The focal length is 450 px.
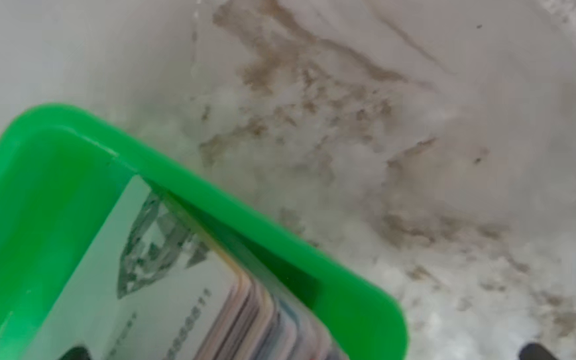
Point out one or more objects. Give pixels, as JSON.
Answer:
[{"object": "green tray", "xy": [11, 205]}]

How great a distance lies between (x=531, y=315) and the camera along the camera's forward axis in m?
0.15

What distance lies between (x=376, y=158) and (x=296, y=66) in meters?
0.04

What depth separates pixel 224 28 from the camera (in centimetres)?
13.1

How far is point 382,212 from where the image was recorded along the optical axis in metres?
0.14

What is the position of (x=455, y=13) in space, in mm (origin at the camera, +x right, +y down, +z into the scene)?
(55, -51, 139)

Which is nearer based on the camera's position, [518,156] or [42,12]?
[42,12]

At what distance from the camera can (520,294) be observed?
0.15m

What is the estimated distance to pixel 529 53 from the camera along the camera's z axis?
0.14m

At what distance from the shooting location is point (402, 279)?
0.15 meters

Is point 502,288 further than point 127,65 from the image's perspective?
Yes

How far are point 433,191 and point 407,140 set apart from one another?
0.059 ft

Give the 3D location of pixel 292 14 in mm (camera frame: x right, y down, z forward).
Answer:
(2, -48, 133)

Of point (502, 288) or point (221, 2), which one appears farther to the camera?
point (502, 288)

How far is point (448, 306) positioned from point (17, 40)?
15.1 cm

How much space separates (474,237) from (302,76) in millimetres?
76

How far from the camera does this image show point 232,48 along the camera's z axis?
0.433ft

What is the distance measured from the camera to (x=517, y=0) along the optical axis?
0.462 feet
